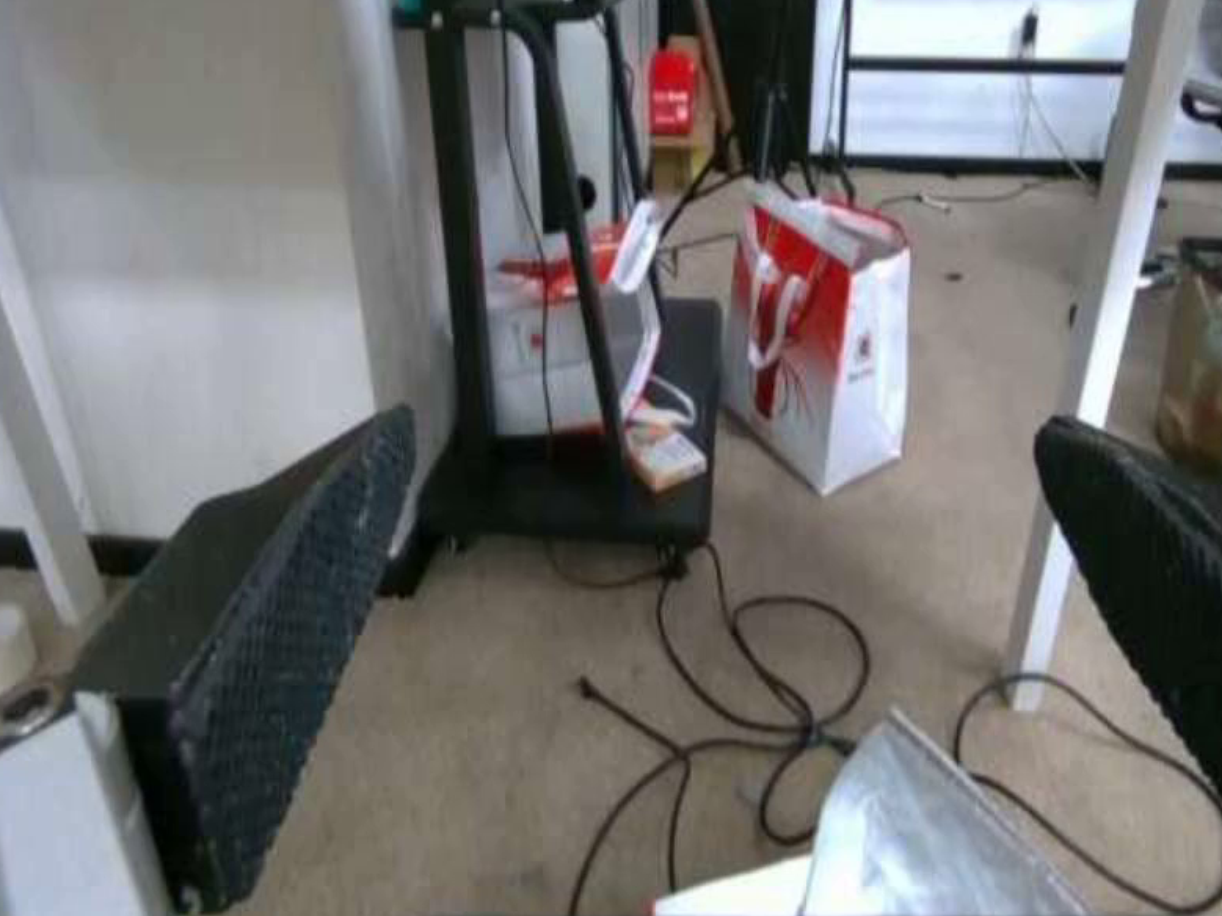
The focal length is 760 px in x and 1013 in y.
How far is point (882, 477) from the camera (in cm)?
125.5
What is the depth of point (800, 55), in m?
2.648
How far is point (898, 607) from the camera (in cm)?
101.4
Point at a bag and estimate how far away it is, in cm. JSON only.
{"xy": [814, 331], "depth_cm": 115.2}
